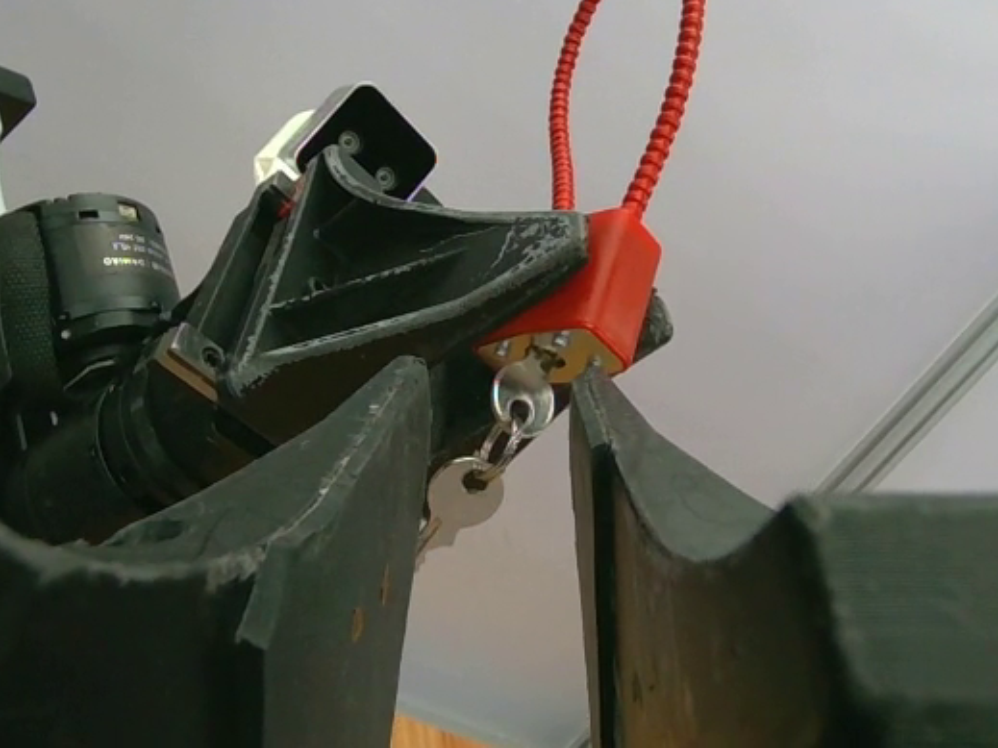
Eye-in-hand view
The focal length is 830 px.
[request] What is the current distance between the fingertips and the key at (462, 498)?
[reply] approx. 54 mm
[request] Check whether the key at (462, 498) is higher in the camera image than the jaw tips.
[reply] no
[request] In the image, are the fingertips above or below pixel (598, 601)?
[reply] above
